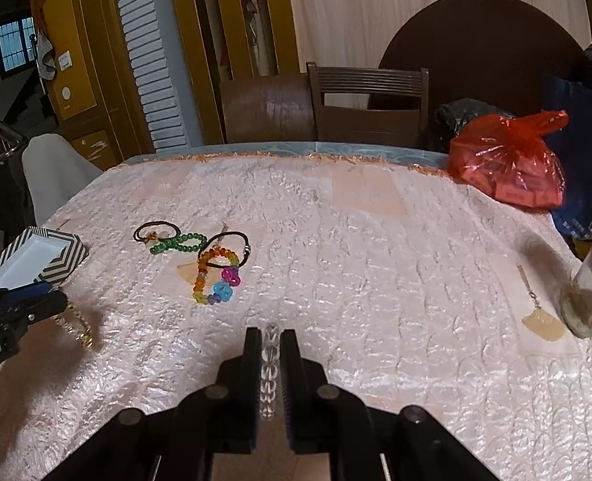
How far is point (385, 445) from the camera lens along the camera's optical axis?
2.42 inches

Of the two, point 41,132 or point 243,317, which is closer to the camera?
point 243,317

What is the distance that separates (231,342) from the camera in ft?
0.727

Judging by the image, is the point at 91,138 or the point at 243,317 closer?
the point at 243,317

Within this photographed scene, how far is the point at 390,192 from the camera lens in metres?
0.397

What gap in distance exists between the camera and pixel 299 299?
0.838 ft

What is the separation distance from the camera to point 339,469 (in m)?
0.047

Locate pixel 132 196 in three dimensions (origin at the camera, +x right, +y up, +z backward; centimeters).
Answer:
(-30.6, 8.9, -46.6)

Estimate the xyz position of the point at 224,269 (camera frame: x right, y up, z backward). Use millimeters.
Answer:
(-76, -30, -294)

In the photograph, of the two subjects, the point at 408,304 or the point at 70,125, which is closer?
the point at 408,304

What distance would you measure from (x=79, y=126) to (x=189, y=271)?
1265mm

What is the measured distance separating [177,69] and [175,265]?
41.49 inches

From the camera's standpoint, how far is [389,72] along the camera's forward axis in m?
0.731

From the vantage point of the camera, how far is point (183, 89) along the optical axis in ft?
3.335

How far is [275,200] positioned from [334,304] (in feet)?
0.643

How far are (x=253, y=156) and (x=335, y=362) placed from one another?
44.2 cm

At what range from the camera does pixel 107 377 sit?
0.188m
